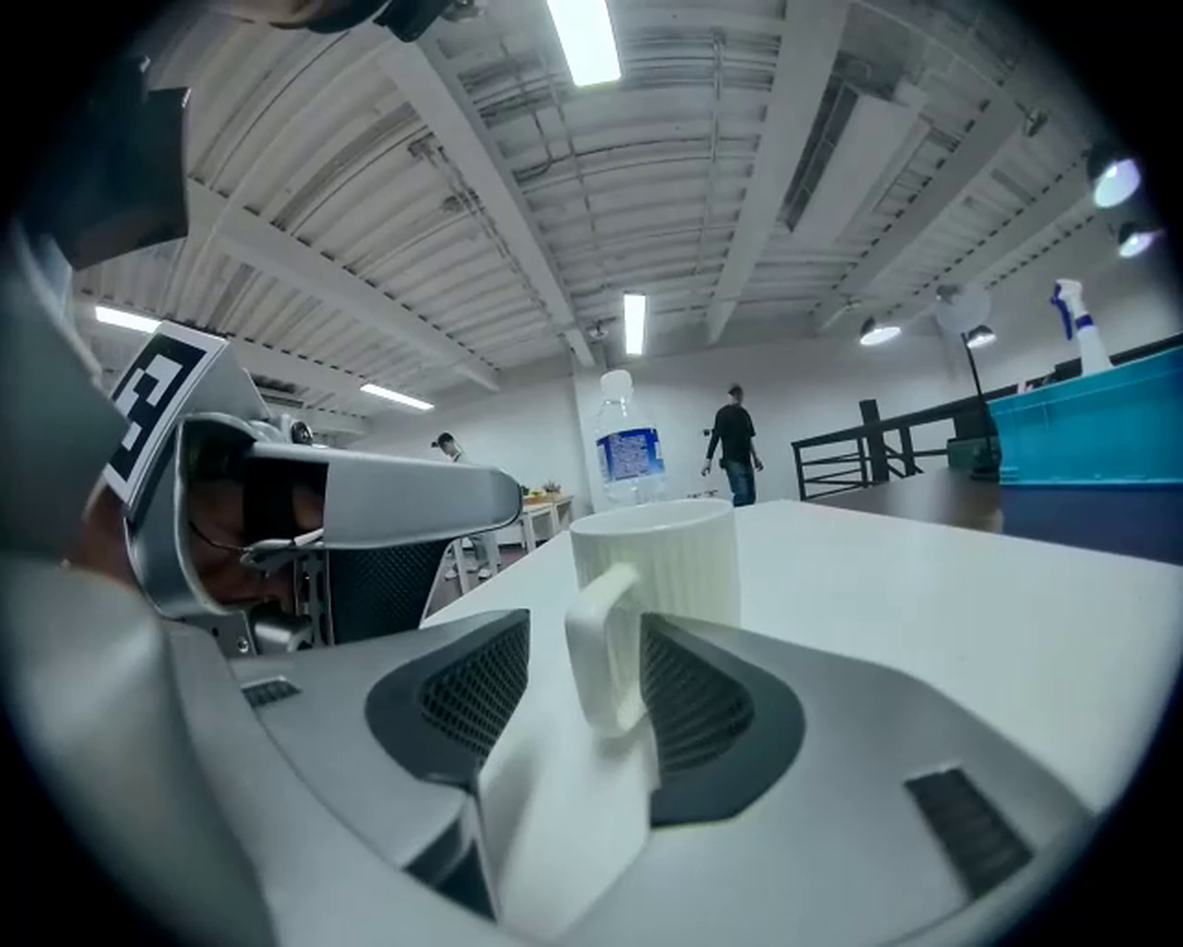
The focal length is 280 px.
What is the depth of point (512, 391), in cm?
421.4
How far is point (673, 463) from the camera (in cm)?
381.2
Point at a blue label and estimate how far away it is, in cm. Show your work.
Position in the image: (631, 455)
Opposite edges: (600, 459), (660, 449)
Size in pixels = sqrt((660 - 600)^2 + (459 - 449)^2) = 61 px
Physical size: about 5.7 cm
Depth = focal length * physical size / size in pixels = 280 * 5.7 / 61 = 26.2 cm
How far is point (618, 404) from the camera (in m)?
0.275
